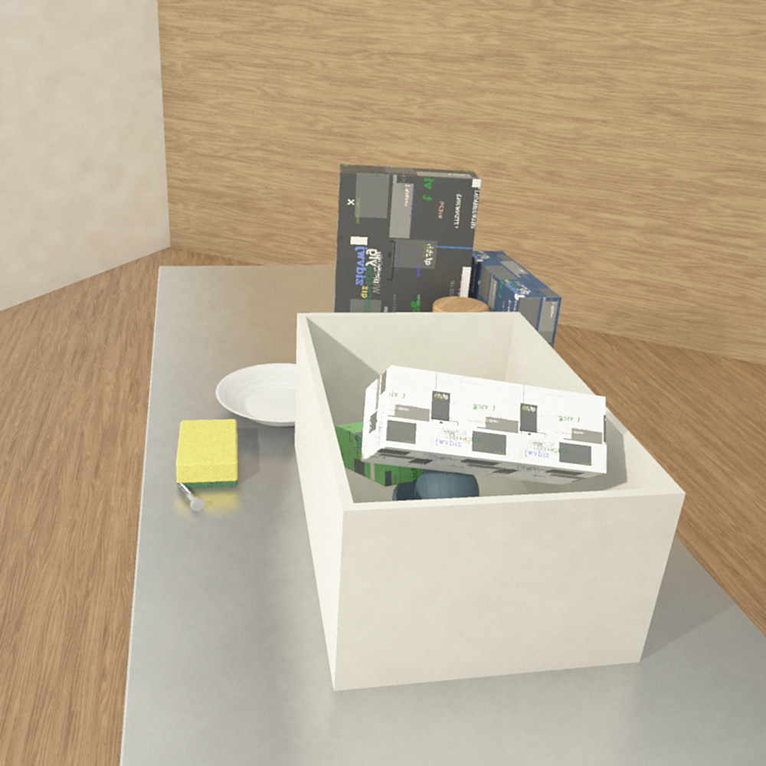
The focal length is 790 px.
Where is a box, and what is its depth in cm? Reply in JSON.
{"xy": [483, 427], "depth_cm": 61.9}
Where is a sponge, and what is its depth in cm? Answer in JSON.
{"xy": [207, 453], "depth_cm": 86.8}
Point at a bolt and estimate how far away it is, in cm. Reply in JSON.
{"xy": [195, 501], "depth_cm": 81.7}
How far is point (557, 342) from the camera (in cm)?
338.7
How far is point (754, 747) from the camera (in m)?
0.60
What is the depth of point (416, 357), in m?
0.93
